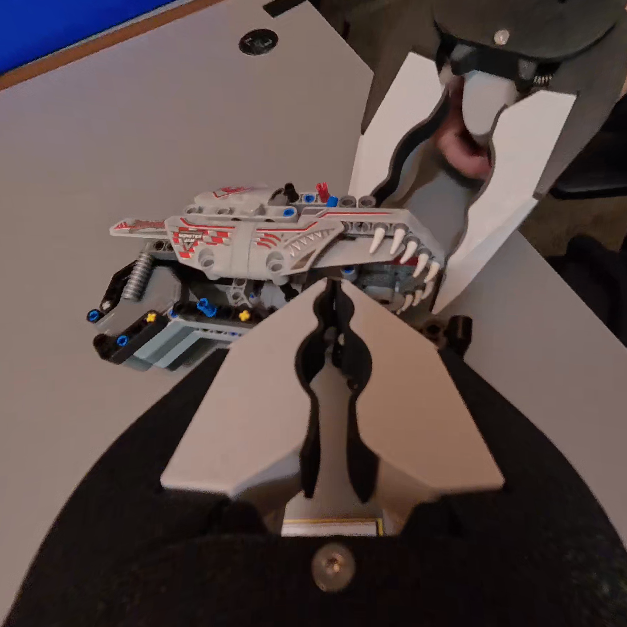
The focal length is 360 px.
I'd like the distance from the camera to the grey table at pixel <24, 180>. Roughly 0.292 m.
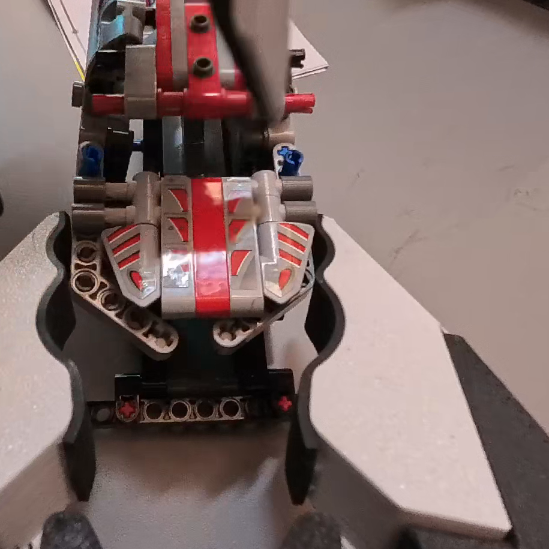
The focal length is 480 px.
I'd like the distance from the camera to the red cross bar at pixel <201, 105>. Roughly 0.117 m.
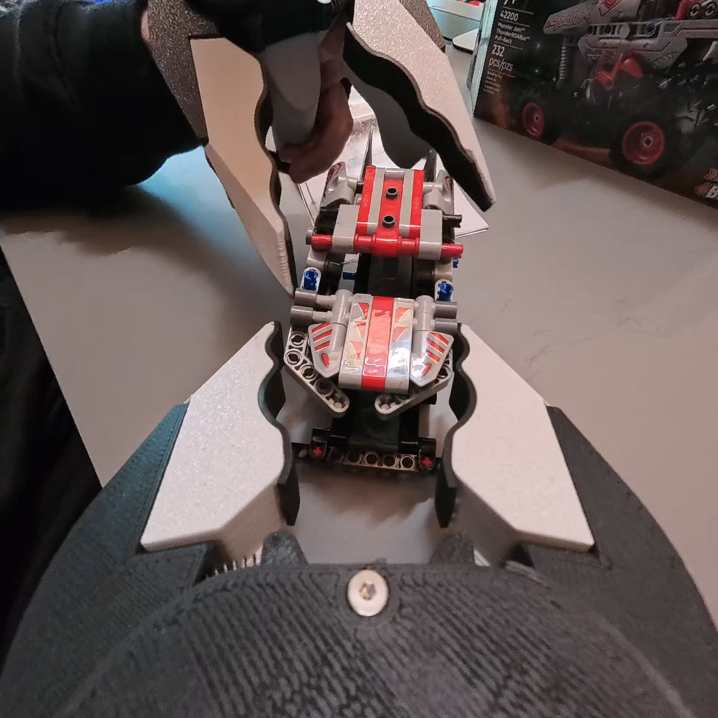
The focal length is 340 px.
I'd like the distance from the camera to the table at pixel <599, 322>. Roughly 0.209 m.
